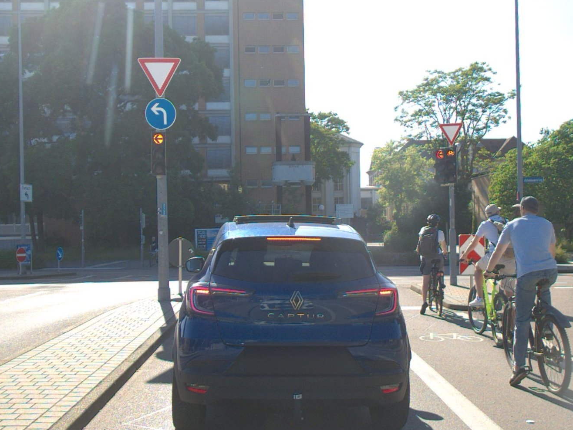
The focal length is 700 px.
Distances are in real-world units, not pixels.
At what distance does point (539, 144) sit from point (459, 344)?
3857 centimetres

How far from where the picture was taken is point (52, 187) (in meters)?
48.2

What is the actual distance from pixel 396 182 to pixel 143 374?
228 ft

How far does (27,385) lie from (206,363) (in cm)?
231

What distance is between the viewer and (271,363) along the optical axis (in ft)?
15.8

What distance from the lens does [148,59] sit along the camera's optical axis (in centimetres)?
1380

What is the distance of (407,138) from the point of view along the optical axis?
229 ft

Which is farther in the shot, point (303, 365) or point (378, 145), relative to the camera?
point (378, 145)

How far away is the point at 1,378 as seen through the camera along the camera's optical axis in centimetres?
654

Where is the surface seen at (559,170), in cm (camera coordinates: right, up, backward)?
(1643, 251, -4231)

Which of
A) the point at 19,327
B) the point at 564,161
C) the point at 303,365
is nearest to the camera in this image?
the point at 303,365

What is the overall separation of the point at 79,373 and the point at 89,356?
0.89 meters

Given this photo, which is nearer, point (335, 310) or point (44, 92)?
point (335, 310)

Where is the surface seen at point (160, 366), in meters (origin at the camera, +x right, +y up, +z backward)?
(-1.38, -1.59, -7.71)

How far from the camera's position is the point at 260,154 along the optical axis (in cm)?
7964

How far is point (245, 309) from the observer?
4.86 meters

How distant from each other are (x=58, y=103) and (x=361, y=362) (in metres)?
48.0

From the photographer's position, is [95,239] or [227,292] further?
[95,239]

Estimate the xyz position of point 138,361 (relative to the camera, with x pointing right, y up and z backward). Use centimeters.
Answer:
(-158, -149, -749)

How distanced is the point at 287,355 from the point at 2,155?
4937cm

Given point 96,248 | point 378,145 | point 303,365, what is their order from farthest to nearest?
point 378,145 → point 96,248 → point 303,365

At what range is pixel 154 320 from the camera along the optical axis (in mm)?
10551

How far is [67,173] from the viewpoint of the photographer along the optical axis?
49160 millimetres
